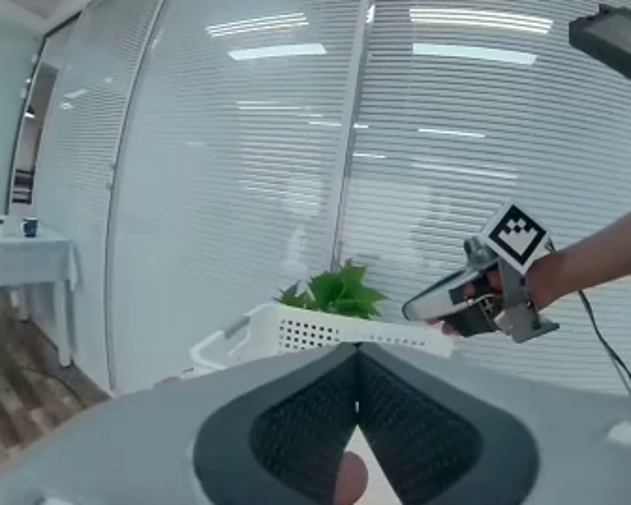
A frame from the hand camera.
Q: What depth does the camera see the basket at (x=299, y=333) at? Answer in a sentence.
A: The basket at (x=299, y=333) appears at a camera distance of 568 millimetres.
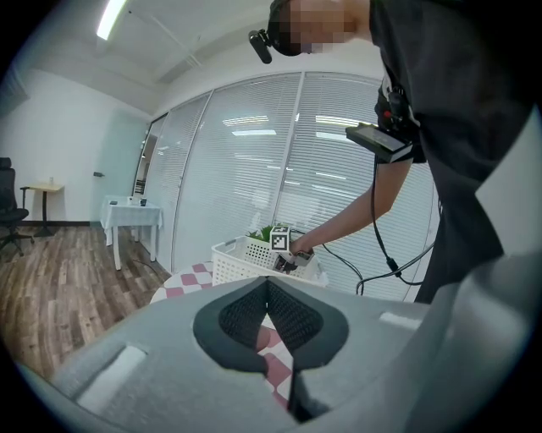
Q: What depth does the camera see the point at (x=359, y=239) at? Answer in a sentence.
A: The point at (x=359, y=239) appears at a camera distance of 712 millimetres.
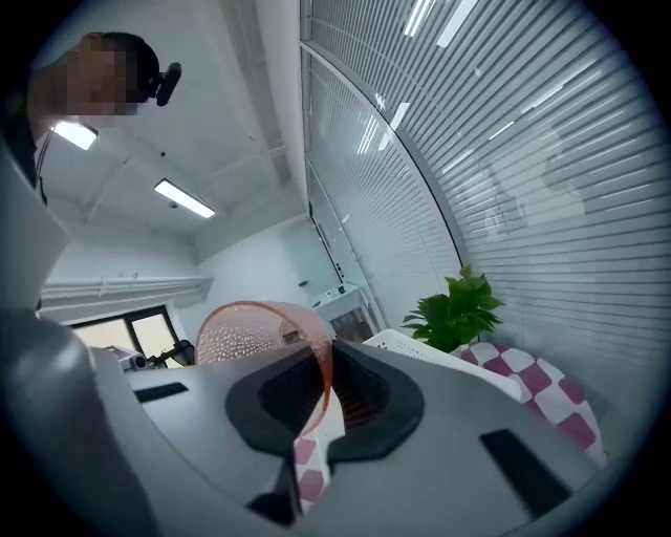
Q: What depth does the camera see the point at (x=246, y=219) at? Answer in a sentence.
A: The point at (x=246, y=219) appears at a camera distance of 3323 millimetres.
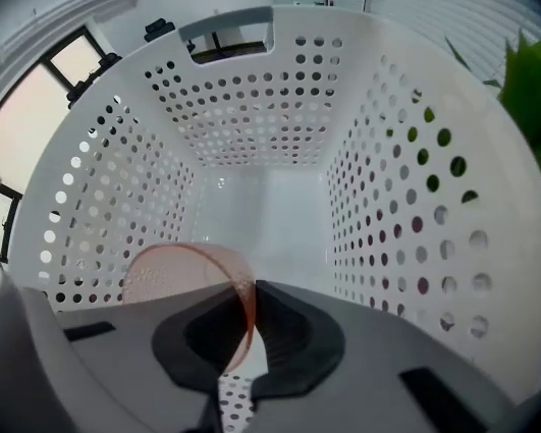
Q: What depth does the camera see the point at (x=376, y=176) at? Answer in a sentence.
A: The point at (x=376, y=176) appears at a camera distance of 107 millimetres.
